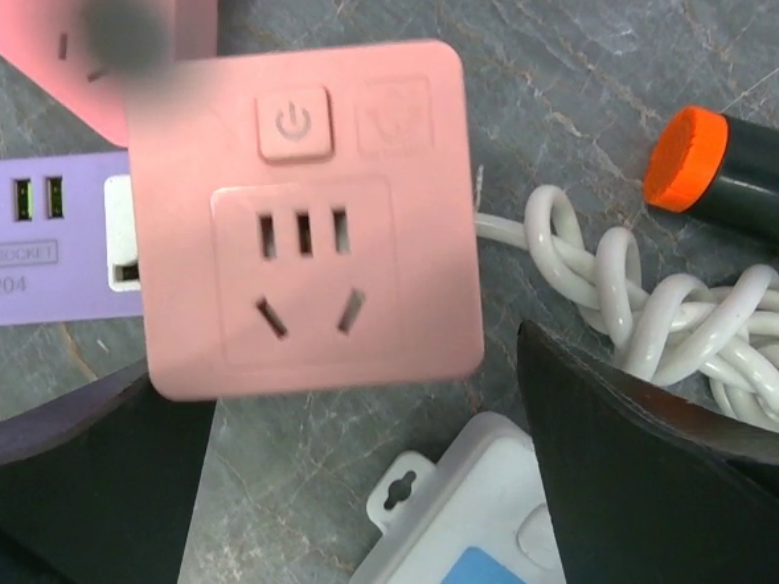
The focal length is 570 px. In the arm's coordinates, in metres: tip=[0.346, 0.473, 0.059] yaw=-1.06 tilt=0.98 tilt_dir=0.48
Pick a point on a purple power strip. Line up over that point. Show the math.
Purple power strip: pixel (0, 253)
Spot straight below the gripper: (369, 334)
Offset right in the picture ≈ -0.106 m
Offset up in the picture ≈ 0.023 m
Picture right, in the arm's axes = (cos(yaw), sin(yaw)) = (cos(-1.06), sin(-1.06)) = (0.489, -0.872)
Picture up, in the arm's axes = (-sin(yaw), cos(yaw)) = (0.872, 0.489)
Move = offset right × picture right + offset up × picture up = -0.106 × (0.489, -0.872) + 0.023 × (0.872, 0.489) = (-0.032, 0.104) m
New position = tip + move = (0.346, 0.473) + (-0.032, 0.104) = (0.314, 0.577) m
Length of the move = √((-0.032)² + 0.104²) = 0.109 m
Lined up to begin with (within 0.02 m)? 0.109 ≥ 0.02, so no
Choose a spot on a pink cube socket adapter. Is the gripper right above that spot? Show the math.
Pink cube socket adapter: pixel (300, 148)
Spot straight below the gripper: (369, 334)
Offset right in the picture ≈ -0.013 m
Offset up in the picture ≈ 0.032 m
Picture right, in the arm's axes = (cos(yaw), sin(yaw)) = (cos(-1.06), sin(-1.06)) = (0.489, -0.872)
Picture up, in the arm's axes = (-sin(yaw), cos(yaw)) = (0.872, 0.489)
Move = offset right × picture right + offset up × picture up = -0.013 × (0.489, -0.872) + 0.032 × (0.872, 0.489) = (0.022, 0.027) m
New position = tip + move = (0.346, 0.473) + (0.022, 0.027) = (0.368, 0.500) m
Length of the move = √(0.022² + 0.027²) = 0.035 m
Lined up (within 0.02 m)? 0.035 ≥ 0.02, so no
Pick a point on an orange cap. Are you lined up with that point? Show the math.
Orange cap: pixel (691, 148)
Spot straight below the gripper: (369, 334)
Offset right in the picture ≈ 0.095 m
Offset up in the picture ≈ 0.053 m
Picture right, in the arm's axes = (cos(yaw), sin(yaw)) = (cos(-1.06), sin(-1.06)) = (0.489, -0.872)
Picture up, in the arm's axes = (-sin(yaw), cos(yaw)) = (0.872, 0.489)
Move = offset right × picture right + offset up × picture up = 0.095 × (0.489, -0.872) + 0.053 × (0.872, 0.489) = (0.093, -0.057) m
New position = tip + move = (0.346, 0.473) + (0.093, -0.057) = (0.439, 0.416) m
Length of the move = √(0.093² + (-0.057)²) = 0.109 m
Lined up (within 0.02 m)? 0.109 ≥ 0.02, so no
